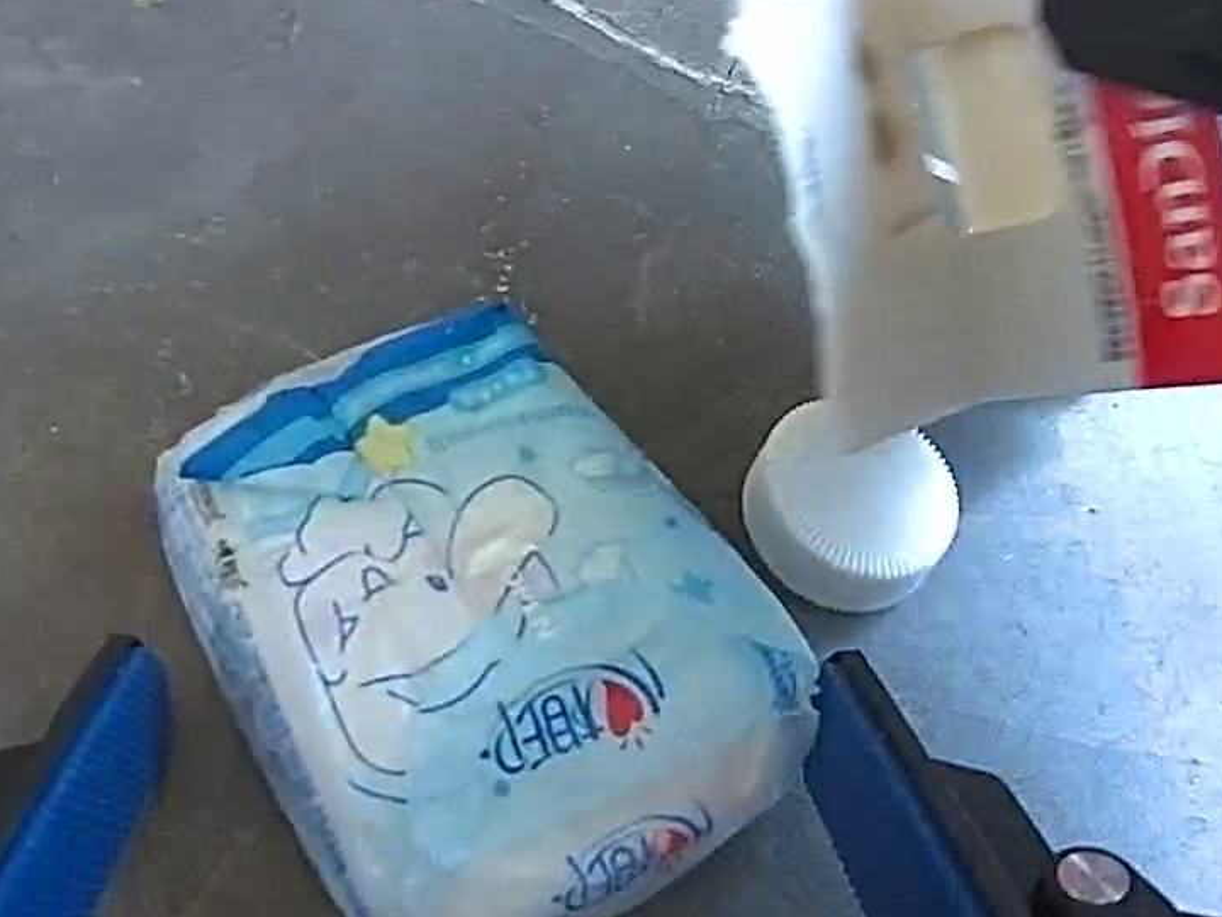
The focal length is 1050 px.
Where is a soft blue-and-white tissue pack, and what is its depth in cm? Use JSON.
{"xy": [486, 639], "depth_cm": 10.8}
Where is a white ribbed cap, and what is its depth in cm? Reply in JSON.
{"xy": [854, 515], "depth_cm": 13.3}
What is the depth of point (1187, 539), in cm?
14.8
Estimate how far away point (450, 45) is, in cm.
21.1
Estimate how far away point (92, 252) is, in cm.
16.6
